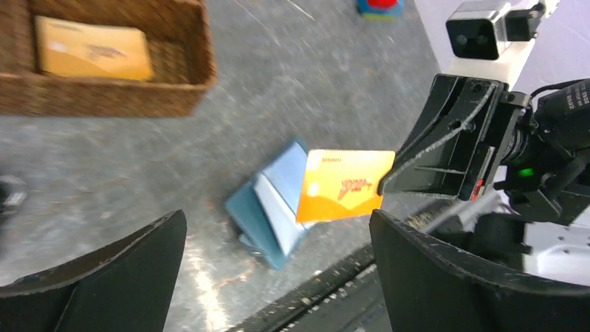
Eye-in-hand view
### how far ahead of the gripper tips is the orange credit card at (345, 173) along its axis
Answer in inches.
About 2.6 inches along the axis.

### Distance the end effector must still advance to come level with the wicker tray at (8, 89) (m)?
0.123 meters ahead.

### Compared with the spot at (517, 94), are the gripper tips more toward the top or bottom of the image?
The gripper tips are closer to the bottom edge than the spot at (517, 94).

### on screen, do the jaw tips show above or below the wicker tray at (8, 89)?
The jaw tips appear below the wicker tray at (8, 89) in the picture.

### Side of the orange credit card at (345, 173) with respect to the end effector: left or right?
Should be right.

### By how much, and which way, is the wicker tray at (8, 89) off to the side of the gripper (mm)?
203 millimeters to the left, approximately.

